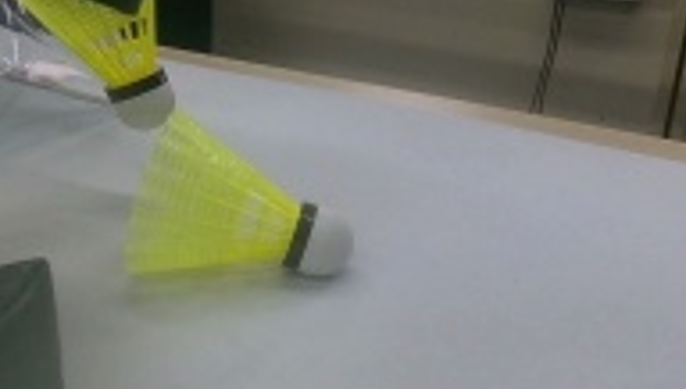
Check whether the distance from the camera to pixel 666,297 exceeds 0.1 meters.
Yes
